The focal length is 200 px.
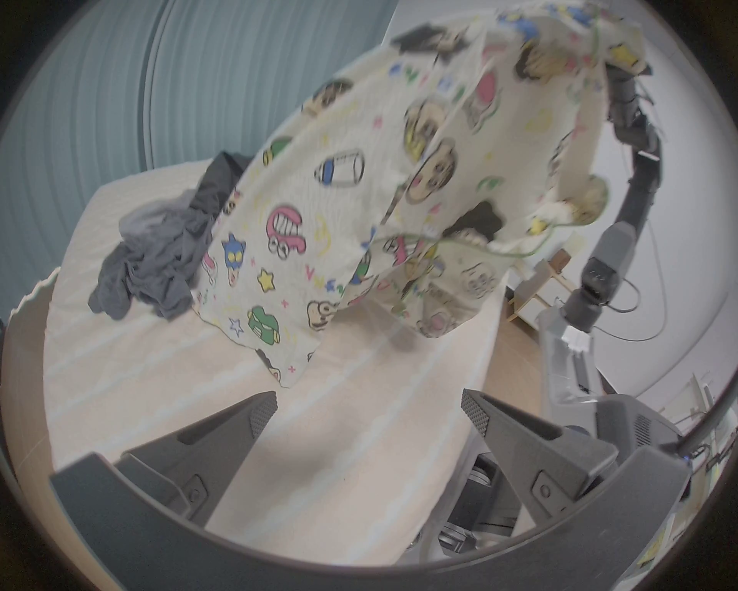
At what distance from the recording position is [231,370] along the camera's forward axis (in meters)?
0.204

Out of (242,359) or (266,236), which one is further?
(242,359)

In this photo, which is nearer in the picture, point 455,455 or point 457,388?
point 455,455

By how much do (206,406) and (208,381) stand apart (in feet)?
0.102

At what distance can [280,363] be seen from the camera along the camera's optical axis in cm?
21.0

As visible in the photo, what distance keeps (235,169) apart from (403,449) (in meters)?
0.556

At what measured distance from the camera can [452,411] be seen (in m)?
0.252

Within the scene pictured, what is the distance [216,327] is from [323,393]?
0.173 metres

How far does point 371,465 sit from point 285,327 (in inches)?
6.98

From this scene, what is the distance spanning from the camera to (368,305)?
0.352 meters

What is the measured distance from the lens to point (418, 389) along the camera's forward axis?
263 millimetres

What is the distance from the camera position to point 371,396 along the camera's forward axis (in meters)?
0.237

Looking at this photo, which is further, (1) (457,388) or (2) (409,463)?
(1) (457,388)

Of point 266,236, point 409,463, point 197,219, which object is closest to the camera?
point 266,236

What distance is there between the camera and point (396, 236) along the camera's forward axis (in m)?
0.178

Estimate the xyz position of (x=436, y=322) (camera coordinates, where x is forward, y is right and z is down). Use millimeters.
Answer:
(233, 83, 32)

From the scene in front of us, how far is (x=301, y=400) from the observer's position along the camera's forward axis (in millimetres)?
208

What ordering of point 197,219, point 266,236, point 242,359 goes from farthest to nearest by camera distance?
1. point 197,219
2. point 242,359
3. point 266,236

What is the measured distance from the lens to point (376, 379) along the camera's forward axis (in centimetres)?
25.7

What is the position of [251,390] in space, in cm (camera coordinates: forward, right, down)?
(19.7, -13.5, 11.1)

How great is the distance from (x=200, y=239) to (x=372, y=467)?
0.397 meters

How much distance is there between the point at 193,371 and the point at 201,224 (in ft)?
0.796

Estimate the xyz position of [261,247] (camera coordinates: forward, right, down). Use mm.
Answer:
(173, -101, -45)
